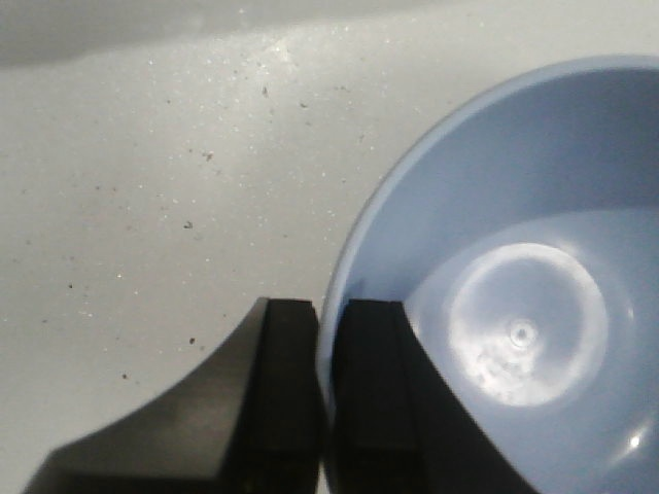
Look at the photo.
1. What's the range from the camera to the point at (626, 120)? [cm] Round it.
Around 12 cm.
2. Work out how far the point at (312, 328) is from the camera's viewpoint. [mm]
The point at (312, 328) sits about 104 mm away.
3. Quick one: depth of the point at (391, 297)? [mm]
I'd say 149 mm.
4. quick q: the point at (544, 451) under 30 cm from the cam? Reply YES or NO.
YES
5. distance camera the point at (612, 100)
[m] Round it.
Its depth is about 0.12 m.
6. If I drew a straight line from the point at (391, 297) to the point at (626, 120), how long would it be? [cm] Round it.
8 cm
